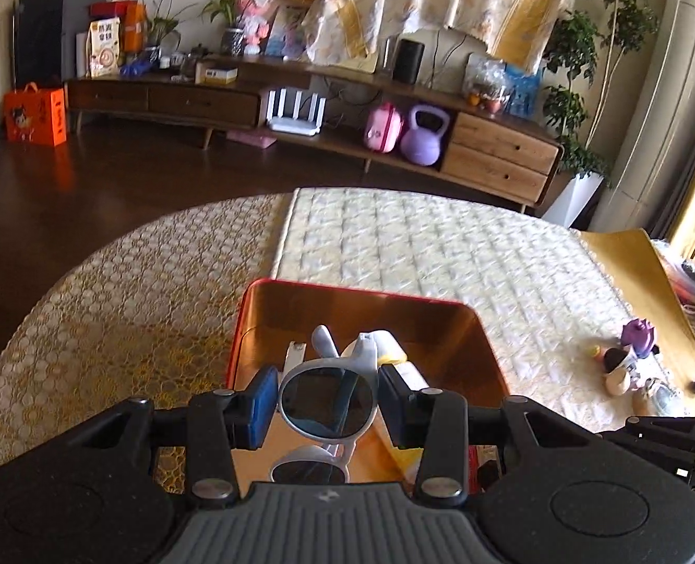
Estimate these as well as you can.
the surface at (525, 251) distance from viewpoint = 54.2 centimetres
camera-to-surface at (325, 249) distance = 43.4 centimetres
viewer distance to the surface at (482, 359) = 28.1 centimetres
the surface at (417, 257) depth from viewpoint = 46.3 centimetres
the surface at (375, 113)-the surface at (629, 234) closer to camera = the surface at (629, 234)
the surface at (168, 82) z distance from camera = 149.0 centimetres
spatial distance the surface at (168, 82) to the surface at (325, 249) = 158.6 centimetres
